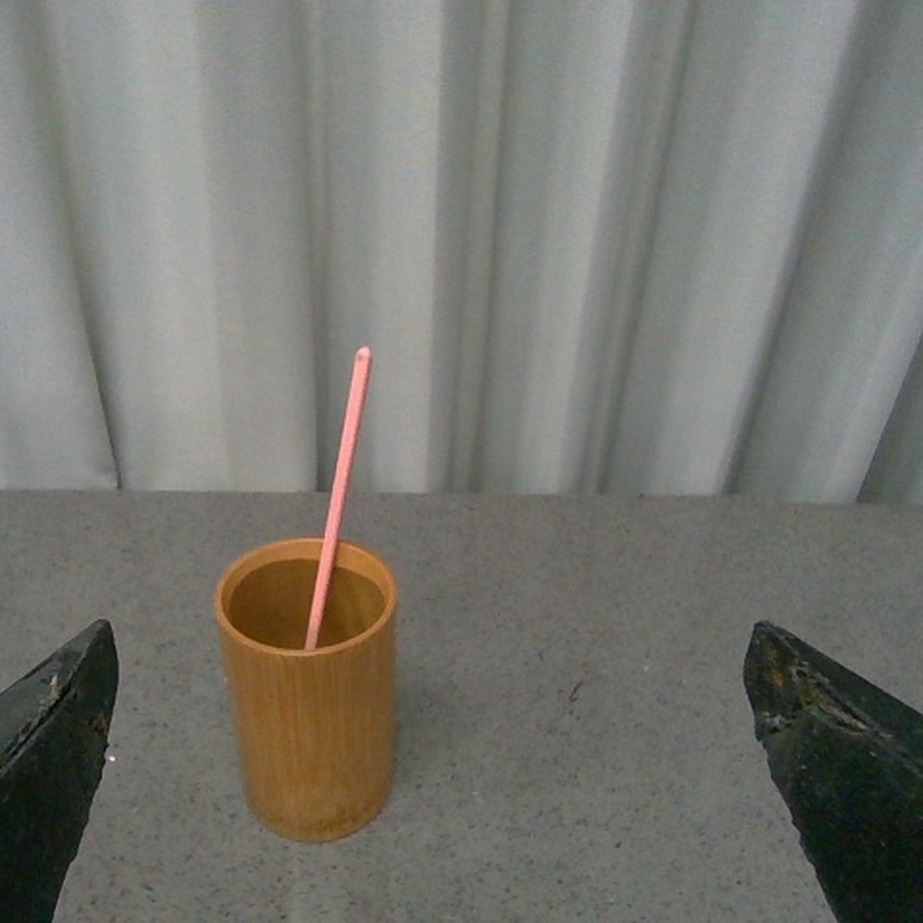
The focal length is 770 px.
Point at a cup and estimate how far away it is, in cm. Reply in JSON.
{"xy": [312, 710], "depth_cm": 32.8}
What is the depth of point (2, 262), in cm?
54.6
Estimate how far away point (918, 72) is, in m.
0.516
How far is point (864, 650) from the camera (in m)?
0.494
